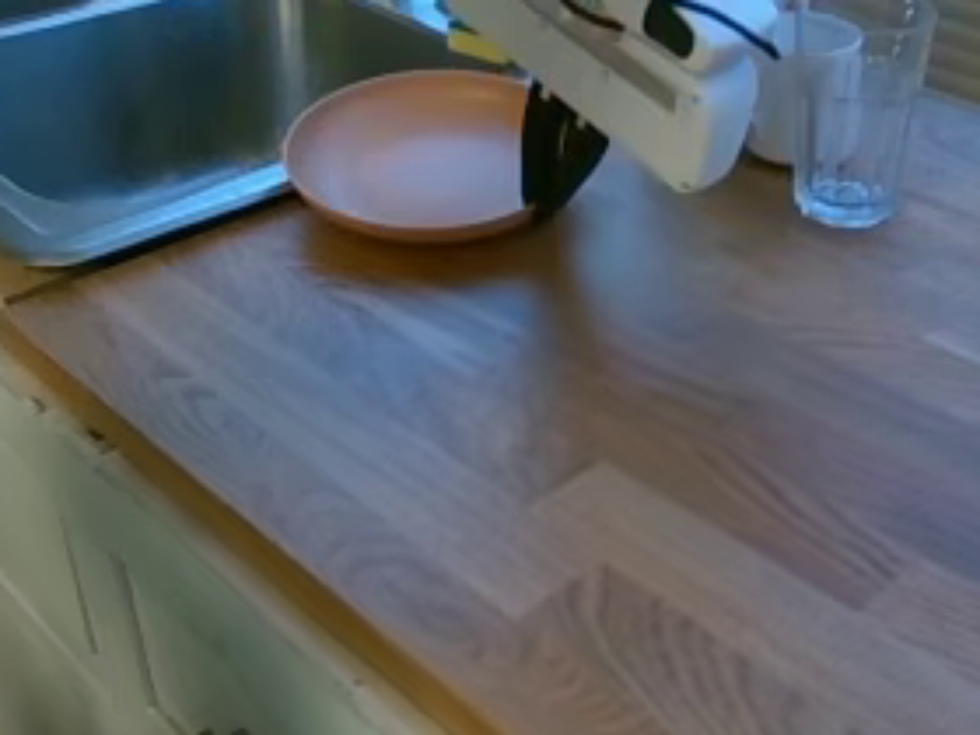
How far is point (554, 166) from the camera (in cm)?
79.9
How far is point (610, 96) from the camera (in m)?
0.737
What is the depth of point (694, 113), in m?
0.697
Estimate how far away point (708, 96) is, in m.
0.685
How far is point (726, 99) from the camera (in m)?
0.692
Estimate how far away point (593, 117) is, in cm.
75.2
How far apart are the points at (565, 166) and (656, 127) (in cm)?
8.6
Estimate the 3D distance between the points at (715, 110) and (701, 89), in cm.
1.3
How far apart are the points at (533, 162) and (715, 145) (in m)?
0.145
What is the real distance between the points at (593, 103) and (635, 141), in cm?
3.3
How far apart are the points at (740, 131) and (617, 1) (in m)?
0.094
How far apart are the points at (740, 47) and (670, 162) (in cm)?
7.8
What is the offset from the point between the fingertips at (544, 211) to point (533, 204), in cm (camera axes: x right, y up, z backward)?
-0.6, 0.3, 1.3
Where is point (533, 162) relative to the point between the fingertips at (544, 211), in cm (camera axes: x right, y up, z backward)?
-0.5, 2.6, 3.0
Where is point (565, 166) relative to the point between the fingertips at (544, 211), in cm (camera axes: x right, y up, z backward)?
1.4, 2.2, 4.7
